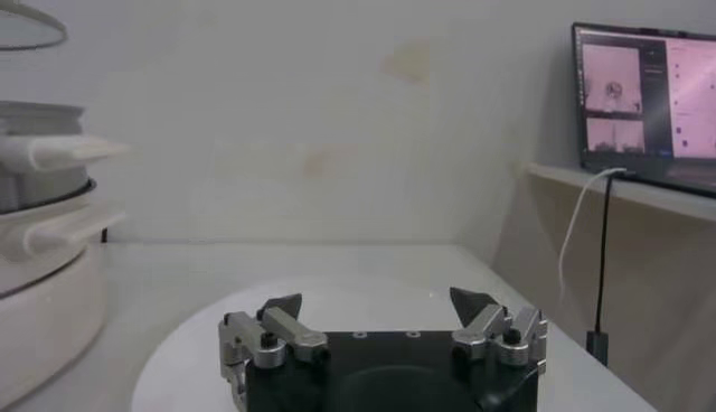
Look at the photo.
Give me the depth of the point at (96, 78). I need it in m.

0.558 meters.

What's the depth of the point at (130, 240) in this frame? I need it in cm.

61.6 centimeters.

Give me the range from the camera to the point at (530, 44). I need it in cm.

64.3 centimeters.

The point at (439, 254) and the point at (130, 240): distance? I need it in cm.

52.6 centimeters.

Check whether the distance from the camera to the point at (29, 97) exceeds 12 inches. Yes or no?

Yes.

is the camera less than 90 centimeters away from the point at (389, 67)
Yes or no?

Yes.

